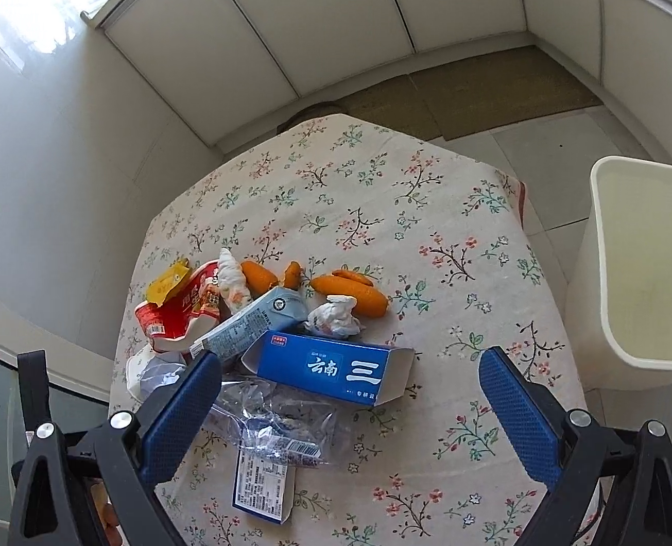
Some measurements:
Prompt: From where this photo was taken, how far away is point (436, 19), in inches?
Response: About 26.2 inches from the camera.

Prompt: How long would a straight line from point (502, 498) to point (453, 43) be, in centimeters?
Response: That's roughly 106.2 centimeters.

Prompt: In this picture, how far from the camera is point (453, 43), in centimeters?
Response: Around 73.0 centimeters.

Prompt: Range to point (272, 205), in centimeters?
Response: 40.0 centimeters.

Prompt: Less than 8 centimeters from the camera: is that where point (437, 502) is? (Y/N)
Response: N

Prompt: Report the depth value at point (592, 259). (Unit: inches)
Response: Around 9.0 inches.

